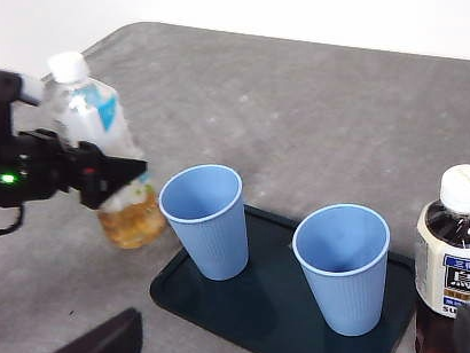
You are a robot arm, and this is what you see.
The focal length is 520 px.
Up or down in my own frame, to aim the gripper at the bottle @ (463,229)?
Down.
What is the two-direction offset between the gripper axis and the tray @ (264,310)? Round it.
3 cm to the left, 22 cm down.
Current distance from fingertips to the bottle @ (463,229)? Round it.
24 cm.
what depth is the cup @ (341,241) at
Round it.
49 cm.
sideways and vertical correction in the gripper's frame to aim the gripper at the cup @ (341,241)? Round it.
4 cm to the right, 14 cm down.
